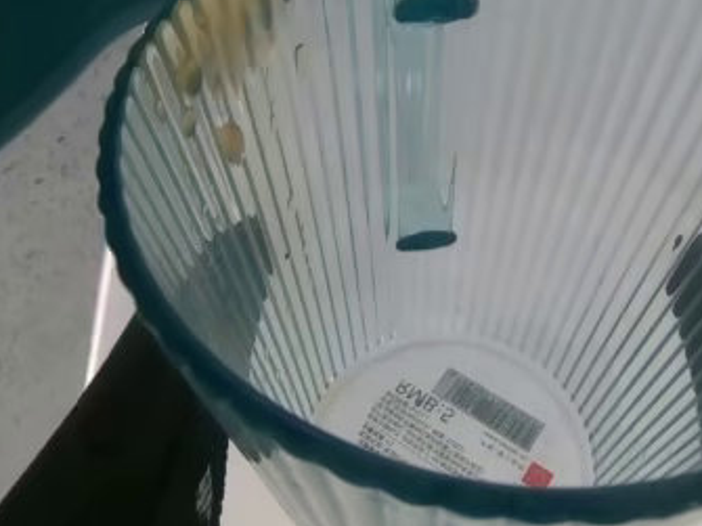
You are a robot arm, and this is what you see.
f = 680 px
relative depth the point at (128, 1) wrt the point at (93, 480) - 62mm.
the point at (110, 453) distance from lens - 80mm.
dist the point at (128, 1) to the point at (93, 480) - 98mm.
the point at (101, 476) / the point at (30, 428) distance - 373mm.
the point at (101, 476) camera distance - 77mm.
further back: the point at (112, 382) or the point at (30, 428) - The point at (30, 428).
